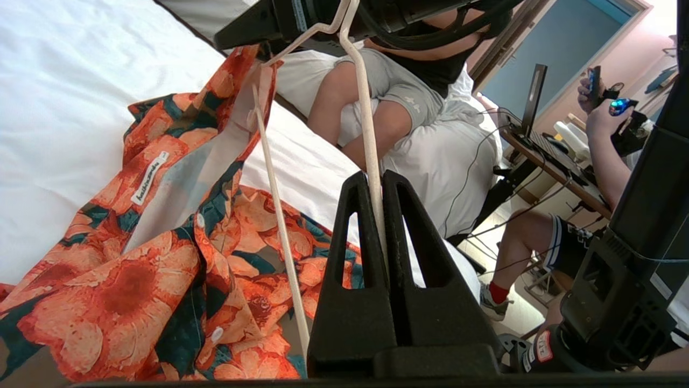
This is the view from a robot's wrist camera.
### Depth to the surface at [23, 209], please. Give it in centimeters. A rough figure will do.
31 cm

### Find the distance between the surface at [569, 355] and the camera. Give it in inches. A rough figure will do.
16 in

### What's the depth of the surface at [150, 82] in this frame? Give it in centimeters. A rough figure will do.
55 cm

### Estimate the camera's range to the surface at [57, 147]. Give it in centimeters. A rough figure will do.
38 cm

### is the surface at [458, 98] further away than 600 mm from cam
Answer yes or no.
yes

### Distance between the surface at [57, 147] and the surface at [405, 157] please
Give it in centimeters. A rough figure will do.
102 cm

